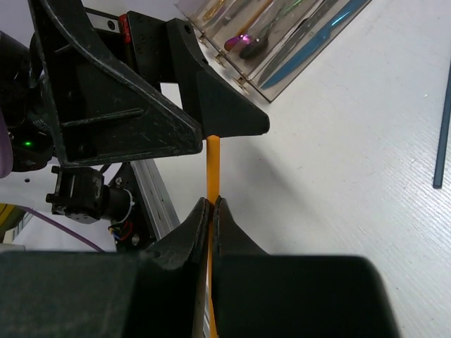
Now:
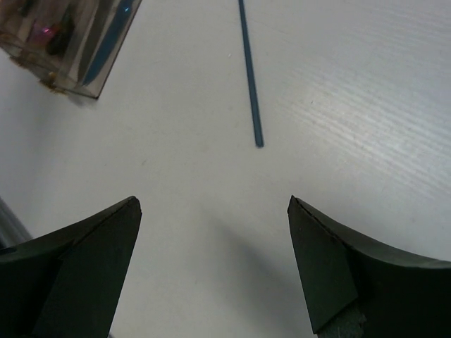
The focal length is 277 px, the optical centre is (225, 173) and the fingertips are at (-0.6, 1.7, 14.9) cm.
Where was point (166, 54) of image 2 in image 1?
[353, 81]
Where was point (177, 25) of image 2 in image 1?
[373, 59]
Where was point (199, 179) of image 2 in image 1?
[355, 198]
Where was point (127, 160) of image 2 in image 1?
[283, 161]
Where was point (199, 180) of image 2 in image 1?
[355, 199]
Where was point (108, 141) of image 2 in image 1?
[270, 140]
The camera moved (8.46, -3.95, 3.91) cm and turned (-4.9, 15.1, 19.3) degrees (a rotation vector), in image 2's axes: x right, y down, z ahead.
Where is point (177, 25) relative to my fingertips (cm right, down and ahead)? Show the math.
Match in image 1: (373, 59)
Lens distortion: small
Corrected for the turn = (373, 59) rotated by (4.9, -15.1, -19.3) degrees = (248, 11)
Shift in x = 248 - 177 = 71 px
Pixels from centre = 248 - 225 = 23 px
Depth = (focal length · move right - pixels from centre · move ahead) / shift = (277 · 8.46 - 23 · 3.91) / 71 = (2343.42 - 89.93) / 71 = 2253.49 / 71 = 31.7 cm
Right of the camera ≈ -5.5 cm
Down from the camera ≈ -17.1 cm
Offset = (right, down, depth) - fingertips = (-5.5, -17.1, 31.7) - (-0.6, 1.7, 14.9) = (-4.9, -18.8, 16.8) cm
Between the fingers? no
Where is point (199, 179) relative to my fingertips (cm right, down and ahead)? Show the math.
Match in image 1: (355, 198)
Lens distortion: small
Corrected for the turn = (355, 198) rotated by (4.9, -15.1, -19.3) degrees = (272, 144)
Shift in x = 272 - 199 = 73 px
Pixels from centre = 272 - 225 = 47 px
Depth = (focal length · move right - pixels from centre · move ahead) / shift = (277 · 8.46 - 47 · 3.91) / 73 = (2343.42 - 183.77) / 73 = 2159.65 / 73 = 29.6 cm
Right of the camera = (x - centre x) · depth / focal length = (199 - 225) · 29.6 / 277 = -2.8 cm
Down from the camera = (y - centre y) · depth / focal length = (179 - 173) · 29.6 / 277 = 0.6 cm
Offset = (right, down, depth) - fingertips = (-2.8, 0.6, 29.6) - (-0.6, 1.7, 14.9) = (-2.2, -1.1, 14.7) cm
Between the fingers? no
